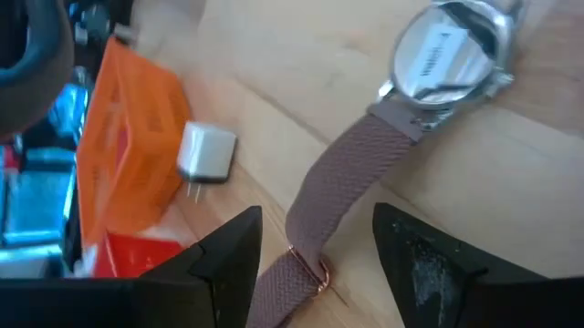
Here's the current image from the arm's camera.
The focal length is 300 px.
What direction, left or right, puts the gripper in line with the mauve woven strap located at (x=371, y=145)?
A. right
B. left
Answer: A
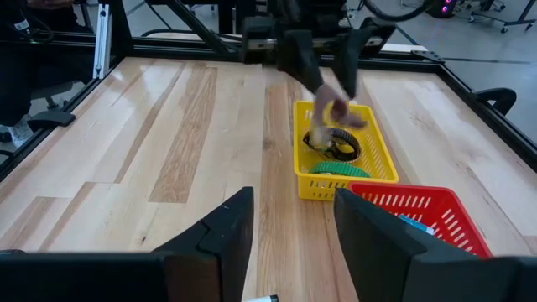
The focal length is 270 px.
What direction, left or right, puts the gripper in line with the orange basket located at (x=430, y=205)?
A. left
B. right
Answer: B
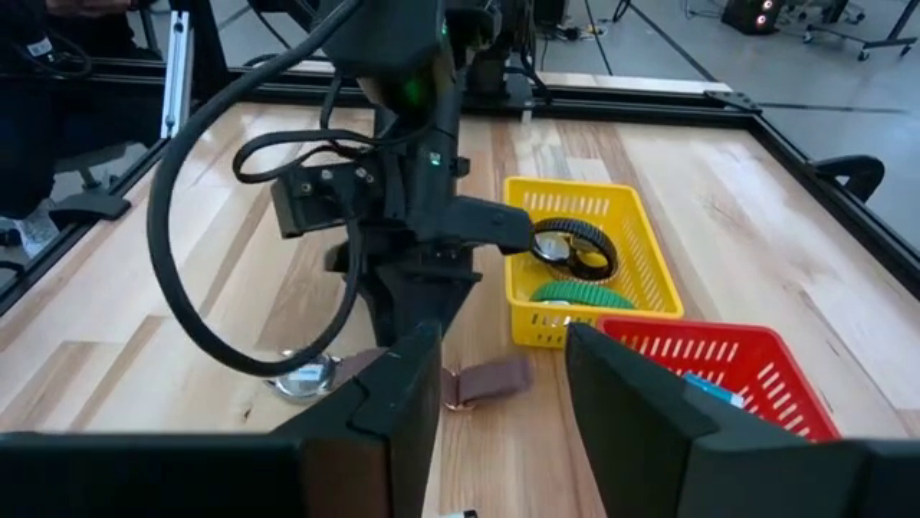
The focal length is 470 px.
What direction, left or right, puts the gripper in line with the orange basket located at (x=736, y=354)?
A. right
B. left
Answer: A
